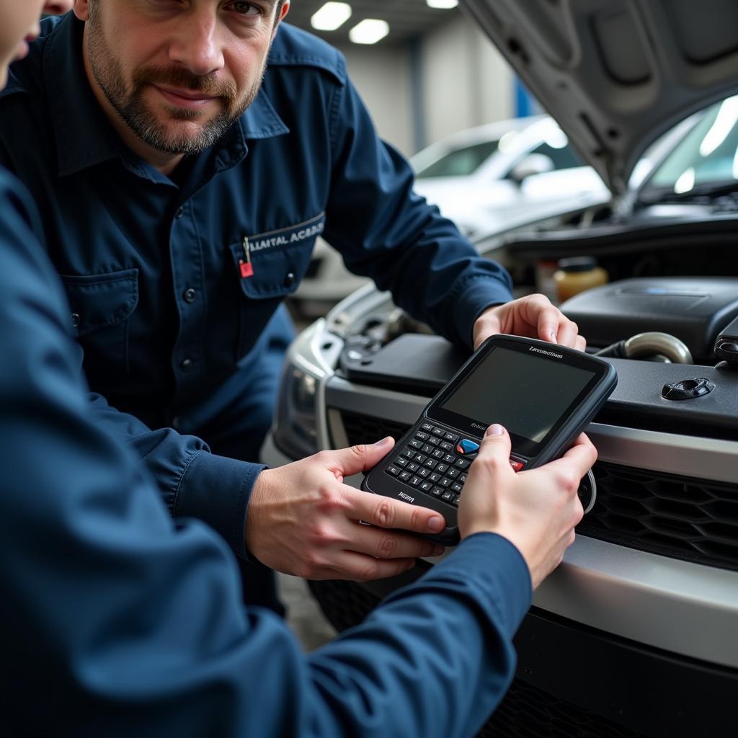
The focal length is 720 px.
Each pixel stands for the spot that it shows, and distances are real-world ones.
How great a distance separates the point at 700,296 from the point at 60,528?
3.32ft

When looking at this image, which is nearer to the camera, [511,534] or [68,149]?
[511,534]

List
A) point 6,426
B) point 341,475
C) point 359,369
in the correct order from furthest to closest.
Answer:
point 359,369, point 341,475, point 6,426

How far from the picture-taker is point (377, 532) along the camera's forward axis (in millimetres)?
736

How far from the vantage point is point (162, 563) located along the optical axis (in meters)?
0.41

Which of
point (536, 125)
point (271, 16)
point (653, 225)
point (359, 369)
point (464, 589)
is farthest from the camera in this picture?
point (536, 125)

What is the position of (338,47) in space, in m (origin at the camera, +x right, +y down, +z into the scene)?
(-0.43, -4.56, 10.20)

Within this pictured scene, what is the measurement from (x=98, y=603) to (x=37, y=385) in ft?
0.40

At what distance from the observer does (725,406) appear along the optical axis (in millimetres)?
757

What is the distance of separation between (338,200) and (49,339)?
957 mm

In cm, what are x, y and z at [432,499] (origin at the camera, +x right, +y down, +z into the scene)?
(7, 14, 75)

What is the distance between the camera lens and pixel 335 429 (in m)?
1.19

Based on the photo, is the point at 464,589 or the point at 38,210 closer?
the point at 464,589

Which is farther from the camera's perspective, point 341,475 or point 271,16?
point 271,16

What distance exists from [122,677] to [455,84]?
9976 millimetres

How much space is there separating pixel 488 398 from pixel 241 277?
1.69ft

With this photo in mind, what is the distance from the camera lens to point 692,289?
1.16 m

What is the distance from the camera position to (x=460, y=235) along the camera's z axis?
130 cm

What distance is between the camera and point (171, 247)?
3.58 feet

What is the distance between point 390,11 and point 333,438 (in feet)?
29.0

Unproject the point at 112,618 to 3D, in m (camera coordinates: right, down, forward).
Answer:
(-0.14, 0.14, 0.39)

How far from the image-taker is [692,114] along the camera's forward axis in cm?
157

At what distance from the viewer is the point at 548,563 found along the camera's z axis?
2.06 ft
